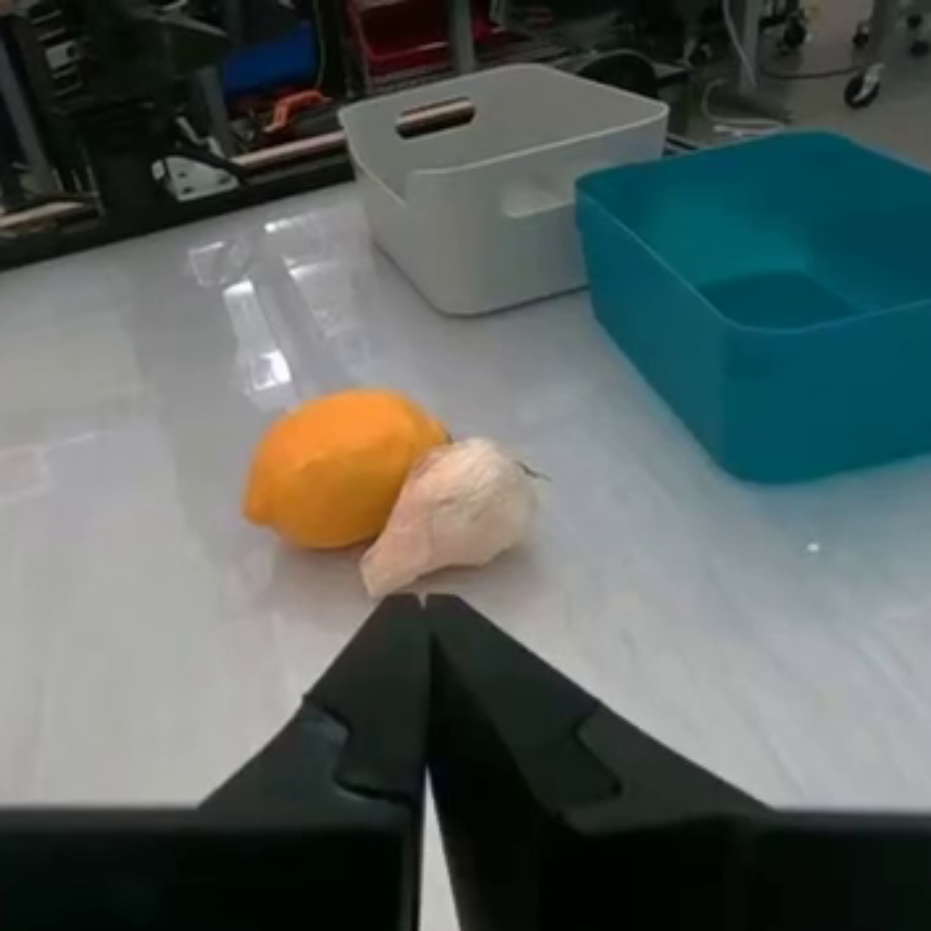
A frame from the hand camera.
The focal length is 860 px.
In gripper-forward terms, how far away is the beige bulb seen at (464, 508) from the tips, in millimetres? 159 mm
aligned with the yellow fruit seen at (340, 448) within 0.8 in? nope
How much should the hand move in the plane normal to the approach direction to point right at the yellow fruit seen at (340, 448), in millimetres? left 13 mm / down 39 mm
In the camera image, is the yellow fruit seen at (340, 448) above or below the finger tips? above
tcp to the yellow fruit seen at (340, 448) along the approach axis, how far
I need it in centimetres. 18.8 cm
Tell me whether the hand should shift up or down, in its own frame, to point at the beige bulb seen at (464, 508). down
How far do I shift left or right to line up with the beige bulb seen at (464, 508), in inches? right 1.1 in
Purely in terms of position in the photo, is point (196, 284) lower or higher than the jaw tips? higher
